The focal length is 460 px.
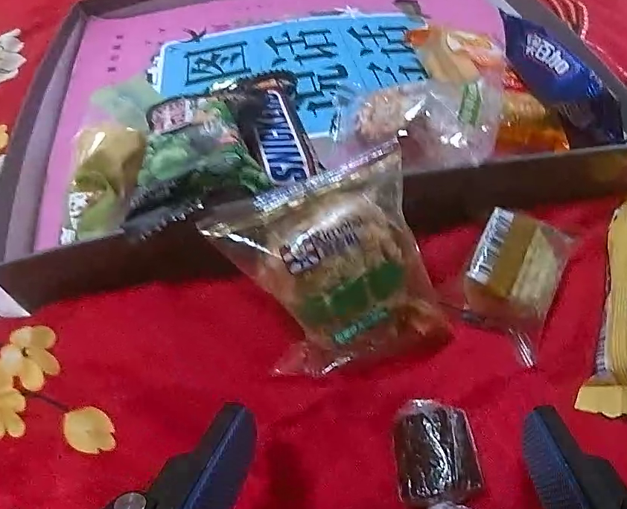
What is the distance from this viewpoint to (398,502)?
4.96 inches

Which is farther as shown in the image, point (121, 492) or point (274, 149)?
point (274, 149)

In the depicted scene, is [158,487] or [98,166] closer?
[158,487]

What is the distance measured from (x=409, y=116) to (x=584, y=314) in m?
0.105

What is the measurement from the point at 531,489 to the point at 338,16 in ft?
0.924

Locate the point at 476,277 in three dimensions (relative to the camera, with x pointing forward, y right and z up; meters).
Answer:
(0.153, 0.057, -0.008)

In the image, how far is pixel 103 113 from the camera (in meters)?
0.178

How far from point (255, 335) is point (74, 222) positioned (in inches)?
3.78

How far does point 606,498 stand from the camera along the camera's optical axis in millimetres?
65

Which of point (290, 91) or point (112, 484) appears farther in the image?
point (290, 91)

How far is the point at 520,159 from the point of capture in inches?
6.22

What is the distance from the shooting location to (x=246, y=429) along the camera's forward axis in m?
0.109

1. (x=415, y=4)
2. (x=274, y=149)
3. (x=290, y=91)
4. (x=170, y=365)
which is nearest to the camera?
(x=170, y=365)

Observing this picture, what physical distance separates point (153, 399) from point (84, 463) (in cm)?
3.4

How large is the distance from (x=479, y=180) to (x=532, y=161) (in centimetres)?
2.4

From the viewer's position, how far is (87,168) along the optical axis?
0.165 m

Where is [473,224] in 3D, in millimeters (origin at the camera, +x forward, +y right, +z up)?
(179, 65, 13)

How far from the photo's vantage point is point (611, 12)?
0.295 metres

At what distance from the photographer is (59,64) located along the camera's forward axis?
0.759 feet

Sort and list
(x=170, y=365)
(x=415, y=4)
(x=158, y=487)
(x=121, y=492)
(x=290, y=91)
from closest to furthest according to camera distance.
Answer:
(x=158, y=487)
(x=121, y=492)
(x=170, y=365)
(x=290, y=91)
(x=415, y=4)

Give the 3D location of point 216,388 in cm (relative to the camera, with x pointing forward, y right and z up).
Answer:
(14.4, -3.3, -4.3)

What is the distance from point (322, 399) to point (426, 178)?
0.274 ft

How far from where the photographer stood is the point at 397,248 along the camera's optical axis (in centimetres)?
13.6
